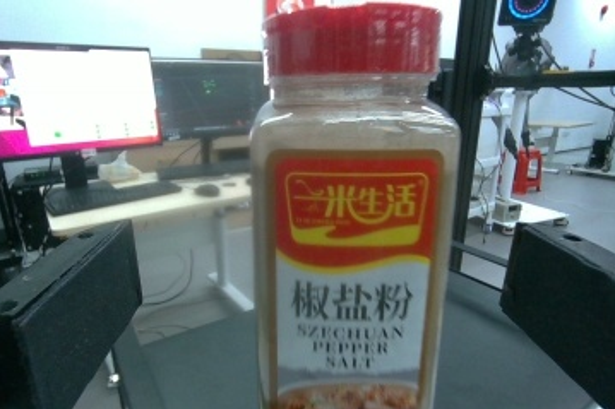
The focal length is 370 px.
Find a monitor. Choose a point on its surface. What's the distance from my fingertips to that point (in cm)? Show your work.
Where the fingertips would meet: at (312, 230), depth ≈ 11.4 cm
Monitor: at (47, 100), depth ≈ 119.7 cm
Forward = object depth − fingertip depth = 119.7 − 11.4 = 108.3 cm
Right of the fingertips ≈ -76.9 cm
Down from the fingertips ≈ -35.1 cm
Total distance = √(forward² + right² + down²) = √(108.3² + (-76.9)² + (-35.1)²) = 137.4 cm
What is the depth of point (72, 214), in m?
1.11
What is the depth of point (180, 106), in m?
1.46
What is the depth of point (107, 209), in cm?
114.6
